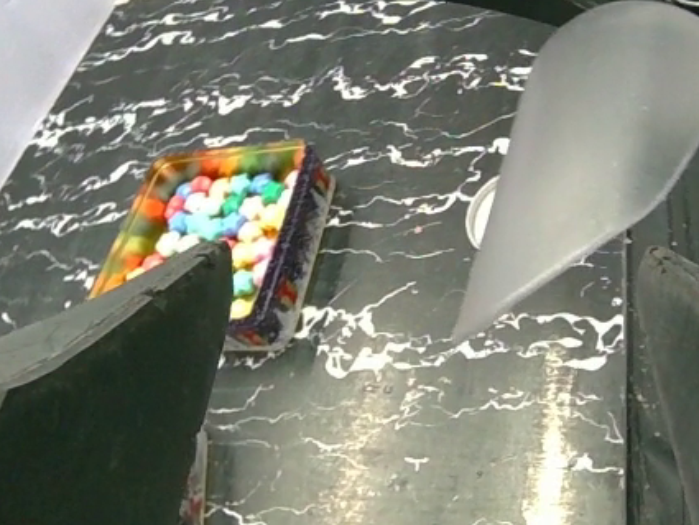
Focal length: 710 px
**Distance, please: fingertips to the translucent scoop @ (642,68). Reply in plain English.**
Measured at the fingertips, my distance to the translucent scoop is 6 cm.

